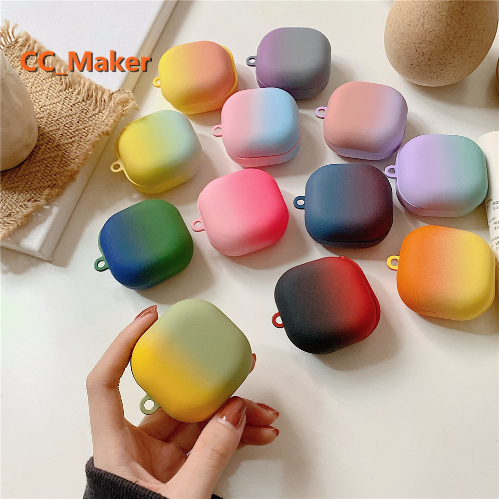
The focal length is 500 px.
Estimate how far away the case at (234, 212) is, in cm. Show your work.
Opposite edges: (191, 222), (288, 222)
Physical size ≈ 6.1 cm
Size in the image = 288 - 191 = 97 px
Distance from the camera = focal length × physical size / size in the image = 500 × 6.1 / 97 = 31.4 cm
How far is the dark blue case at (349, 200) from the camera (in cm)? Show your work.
Opposite edges: (293, 205), (393, 205)
Physical size ≈ 6.2 cm
Size in the image = 393 - 293 = 100 px
Distance from the camera = focal length × physical size / size in the image = 500 × 6.2 / 100 = 31.0 cm
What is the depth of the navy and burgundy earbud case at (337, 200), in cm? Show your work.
Opposite edges: (293, 203), (393, 203)
Physical size ≈ 6.2 cm
Size in the image = 393 - 293 = 100 px
Distance from the camera = focal length × physical size / size in the image = 500 × 6.2 / 100 = 31.0 cm
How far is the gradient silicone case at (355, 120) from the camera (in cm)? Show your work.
Opposite edges: (315, 115), (407, 115)
Physical size ≈ 6.1 cm
Size in the image = 407 - 315 = 92 px
Distance from the camera = focal length × physical size / size in the image = 500 × 6.1 / 92 = 33.2 cm
